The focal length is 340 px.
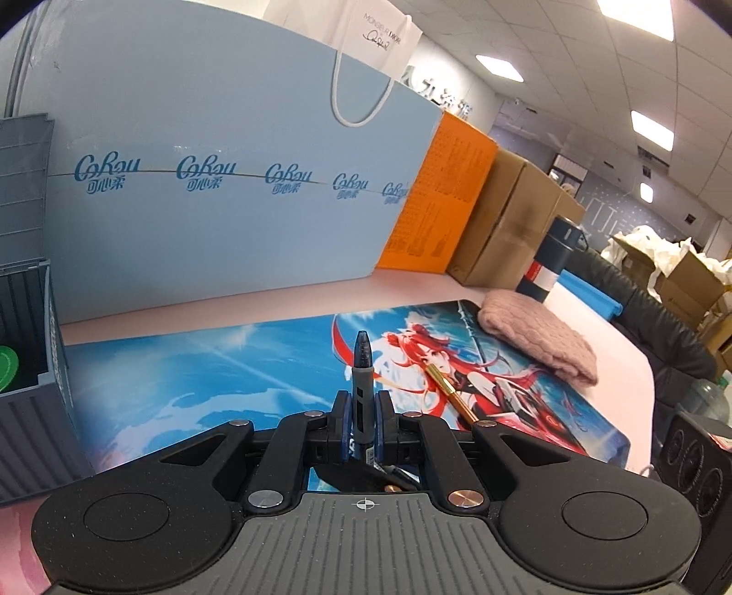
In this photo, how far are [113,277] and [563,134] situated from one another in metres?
6.695

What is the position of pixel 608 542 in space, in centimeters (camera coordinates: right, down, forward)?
(4.3, 4.0, 3.9)

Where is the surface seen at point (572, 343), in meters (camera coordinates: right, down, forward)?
(0.345, 0.046, 0.502)

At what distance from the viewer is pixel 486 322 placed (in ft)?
1.665

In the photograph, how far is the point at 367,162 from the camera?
36.6cm

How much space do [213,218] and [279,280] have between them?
130 mm

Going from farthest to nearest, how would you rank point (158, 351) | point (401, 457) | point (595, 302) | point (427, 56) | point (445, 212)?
1. point (427, 56)
2. point (595, 302)
3. point (445, 212)
4. point (158, 351)
5. point (401, 457)

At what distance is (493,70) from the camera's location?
3822 mm

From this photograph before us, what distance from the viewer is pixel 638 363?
785 mm

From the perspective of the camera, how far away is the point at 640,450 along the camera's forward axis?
15.59 inches

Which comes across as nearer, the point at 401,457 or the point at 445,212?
the point at 401,457

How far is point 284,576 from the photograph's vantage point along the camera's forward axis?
0.132 feet

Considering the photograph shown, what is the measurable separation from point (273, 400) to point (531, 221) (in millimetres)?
627

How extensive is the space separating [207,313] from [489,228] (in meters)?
0.510

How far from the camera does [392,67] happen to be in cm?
32.8

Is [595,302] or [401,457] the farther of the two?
[595,302]

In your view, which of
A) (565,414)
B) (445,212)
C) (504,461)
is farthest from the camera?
(445,212)

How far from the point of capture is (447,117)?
1.476ft

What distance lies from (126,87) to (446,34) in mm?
4888

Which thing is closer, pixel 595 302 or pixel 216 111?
pixel 216 111

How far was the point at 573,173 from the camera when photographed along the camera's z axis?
5.180 m

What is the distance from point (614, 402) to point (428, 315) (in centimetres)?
40.3

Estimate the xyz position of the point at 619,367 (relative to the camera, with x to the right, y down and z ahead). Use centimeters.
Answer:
(62.7, 12.7, 67.9)
